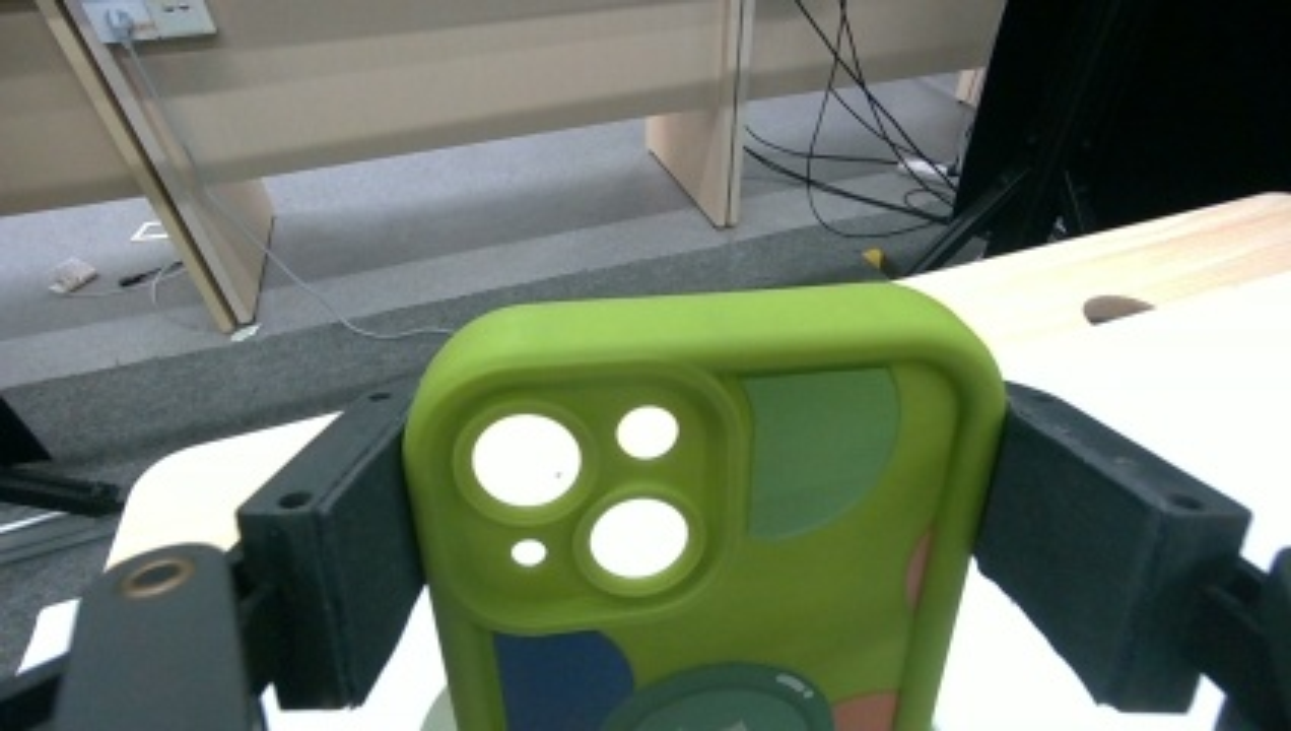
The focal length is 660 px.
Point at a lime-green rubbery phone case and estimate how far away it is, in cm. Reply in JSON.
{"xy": [695, 464], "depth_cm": 7.6}
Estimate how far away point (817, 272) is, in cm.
161.9
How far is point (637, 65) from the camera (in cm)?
145.2
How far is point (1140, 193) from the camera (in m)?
1.204
